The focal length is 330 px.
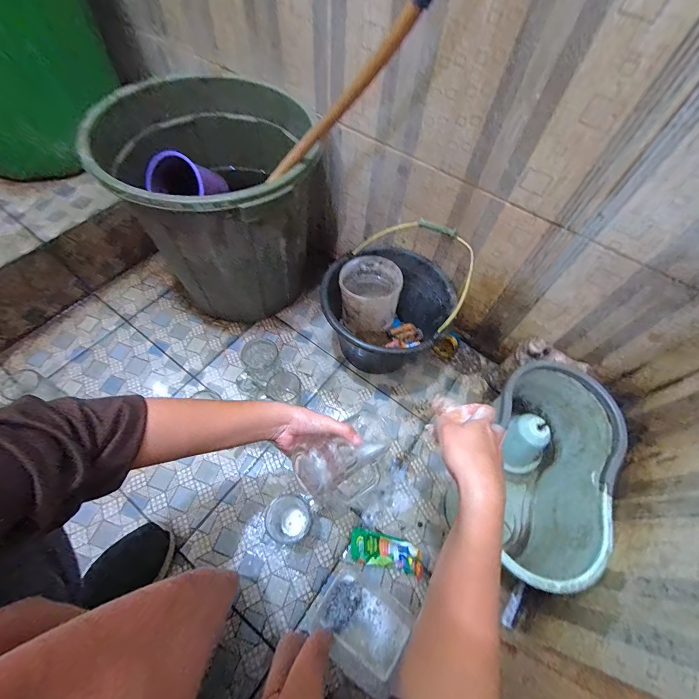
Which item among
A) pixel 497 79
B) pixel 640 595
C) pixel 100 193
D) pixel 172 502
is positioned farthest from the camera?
pixel 100 193

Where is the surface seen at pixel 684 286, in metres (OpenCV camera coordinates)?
(0.497, -0.093, 0.493)

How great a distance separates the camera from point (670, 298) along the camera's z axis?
514 mm

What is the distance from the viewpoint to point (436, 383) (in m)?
0.826

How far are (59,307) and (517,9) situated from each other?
1.054m

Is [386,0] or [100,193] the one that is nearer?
[386,0]

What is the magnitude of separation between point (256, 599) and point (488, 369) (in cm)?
69.7

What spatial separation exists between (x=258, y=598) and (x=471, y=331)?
2.350 feet

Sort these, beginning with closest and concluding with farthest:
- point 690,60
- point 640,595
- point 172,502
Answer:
point 690,60
point 640,595
point 172,502

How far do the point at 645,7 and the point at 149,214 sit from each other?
0.940 m

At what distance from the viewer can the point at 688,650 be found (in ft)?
1.088

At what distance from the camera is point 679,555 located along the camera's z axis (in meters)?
0.397

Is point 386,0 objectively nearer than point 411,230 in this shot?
Yes

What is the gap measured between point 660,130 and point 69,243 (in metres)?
1.078

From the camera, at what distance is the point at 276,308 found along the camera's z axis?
2.812 feet

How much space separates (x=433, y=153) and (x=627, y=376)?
56.5cm

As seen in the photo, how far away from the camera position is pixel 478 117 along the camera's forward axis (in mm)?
503

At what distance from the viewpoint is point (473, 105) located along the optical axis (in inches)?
19.56

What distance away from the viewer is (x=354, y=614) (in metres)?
0.564

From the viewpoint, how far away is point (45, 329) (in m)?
0.805

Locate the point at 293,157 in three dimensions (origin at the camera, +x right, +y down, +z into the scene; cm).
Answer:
(-9.1, -31.5, 54.4)

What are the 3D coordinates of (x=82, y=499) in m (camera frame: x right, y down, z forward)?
(-0.240, 0.135, 0.299)
